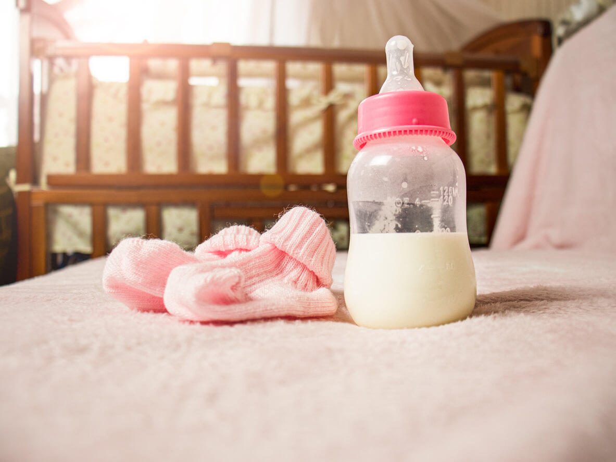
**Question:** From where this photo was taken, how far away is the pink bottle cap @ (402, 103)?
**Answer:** Looks like 0.274 meters.

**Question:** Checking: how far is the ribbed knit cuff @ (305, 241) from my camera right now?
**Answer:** I'd estimate 0.328 meters.

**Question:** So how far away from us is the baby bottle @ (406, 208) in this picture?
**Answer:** I'd estimate 0.307 meters.

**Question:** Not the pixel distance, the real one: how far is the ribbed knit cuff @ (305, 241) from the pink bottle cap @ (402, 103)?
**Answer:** Close to 0.101 meters.

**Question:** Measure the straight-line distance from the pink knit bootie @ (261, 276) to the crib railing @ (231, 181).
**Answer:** It comes to 0.631 meters.

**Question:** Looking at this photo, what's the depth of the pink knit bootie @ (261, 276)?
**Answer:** Depth: 0.320 meters.

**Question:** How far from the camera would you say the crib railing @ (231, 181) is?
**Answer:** The camera is 0.932 meters from the crib railing @ (231, 181).

